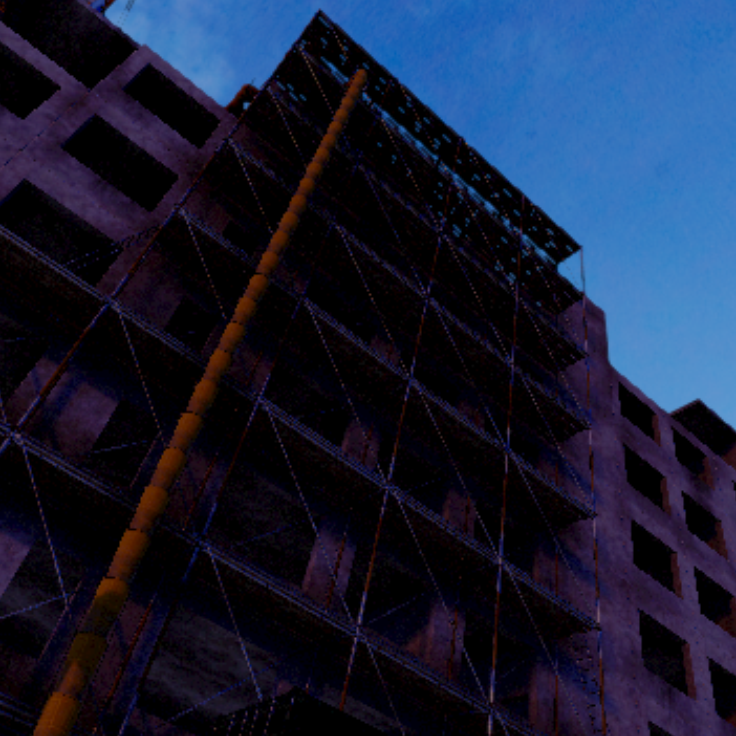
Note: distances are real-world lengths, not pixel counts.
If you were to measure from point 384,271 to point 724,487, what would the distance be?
2298 cm

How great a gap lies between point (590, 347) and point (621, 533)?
10060 millimetres

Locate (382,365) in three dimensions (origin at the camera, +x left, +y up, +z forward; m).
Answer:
(-0.35, -0.01, 19.67)

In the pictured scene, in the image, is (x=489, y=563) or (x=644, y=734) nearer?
(x=489, y=563)

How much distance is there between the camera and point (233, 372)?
17903 millimetres

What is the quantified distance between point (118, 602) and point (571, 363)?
896 inches

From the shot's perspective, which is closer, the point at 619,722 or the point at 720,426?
the point at 619,722

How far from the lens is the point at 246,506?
18538 mm

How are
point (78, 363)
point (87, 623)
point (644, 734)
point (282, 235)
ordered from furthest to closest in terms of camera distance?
point (644, 734), point (282, 235), point (78, 363), point (87, 623)

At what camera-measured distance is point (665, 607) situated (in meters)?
25.7

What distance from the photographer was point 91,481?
12009 mm

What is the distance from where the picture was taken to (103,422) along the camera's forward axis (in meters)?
14.6

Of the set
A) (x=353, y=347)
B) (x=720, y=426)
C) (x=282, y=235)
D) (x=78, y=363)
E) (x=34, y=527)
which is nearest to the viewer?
(x=34, y=527)

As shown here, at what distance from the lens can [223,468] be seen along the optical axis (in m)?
16.0

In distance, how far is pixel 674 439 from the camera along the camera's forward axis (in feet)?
117

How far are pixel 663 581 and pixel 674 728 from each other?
9.28 metres

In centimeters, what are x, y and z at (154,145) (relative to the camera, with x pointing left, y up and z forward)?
(661, 673, 2062)

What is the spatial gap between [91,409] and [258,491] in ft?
17.4

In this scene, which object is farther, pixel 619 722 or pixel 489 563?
pixel 619 722

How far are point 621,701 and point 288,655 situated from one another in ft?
40.9

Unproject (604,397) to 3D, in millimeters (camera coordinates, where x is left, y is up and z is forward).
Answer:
(-10532, -1465, 31459)

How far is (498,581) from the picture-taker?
58.0 ft

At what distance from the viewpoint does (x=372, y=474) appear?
1670 cm
